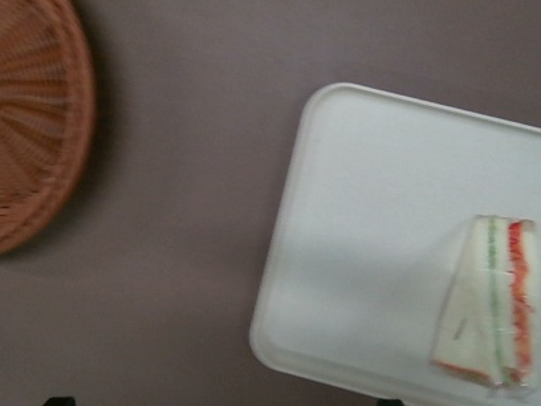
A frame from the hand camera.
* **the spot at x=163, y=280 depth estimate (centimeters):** 48.8
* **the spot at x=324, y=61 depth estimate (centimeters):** 44.3
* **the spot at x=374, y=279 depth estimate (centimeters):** 46.1
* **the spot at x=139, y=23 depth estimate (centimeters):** 45.9
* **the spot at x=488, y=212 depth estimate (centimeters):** 44.1
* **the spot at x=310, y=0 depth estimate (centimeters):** 43.9
